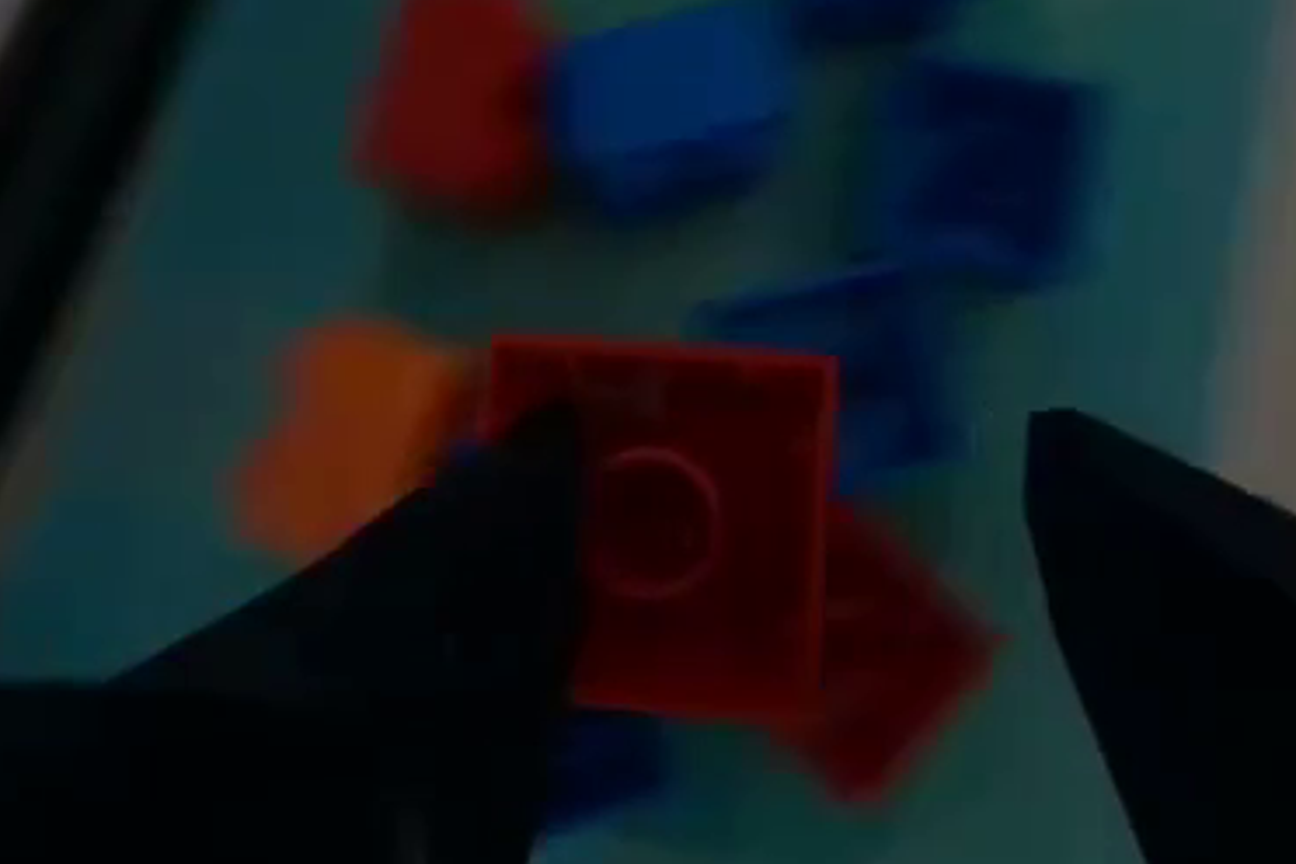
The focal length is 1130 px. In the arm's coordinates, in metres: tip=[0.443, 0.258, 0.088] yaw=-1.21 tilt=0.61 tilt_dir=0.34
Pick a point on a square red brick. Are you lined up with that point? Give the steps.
Square red brick: at (656, 513)
Going straight down, the gripper lands at: (826, 465)
Offset right in the image: about -0.016 m
Offset up in the image: about -0.006 m
Image right, in the arm's axes = (cos(yaw), sin(yaw)) = (cos(-1.21), sin(-1.21)) = (0.353, -0.936)
Image up, in the arm's axes = (-sin(yaw), cos(yaw)) = (0.936, 0.353)
Move = offset right * image right + offset up * image up = -0.016 * (0.353, -0.936) + (-0.006) * (0.936, 0.353) = (-0.011, 0.013) m
New position = tip + move = (0.443, 0.258) + (-0.011, 0.013) = (0.432, 0.271) m
Length of the move = sqrt((-0.011)^2 + 0.013^2) = 0.017 m
Lined up (within 0.02 m)? 0.017 < 0.02, so yes
